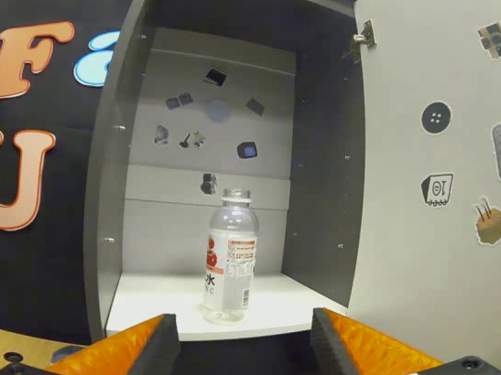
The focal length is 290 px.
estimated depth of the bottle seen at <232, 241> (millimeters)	354
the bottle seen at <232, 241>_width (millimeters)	61
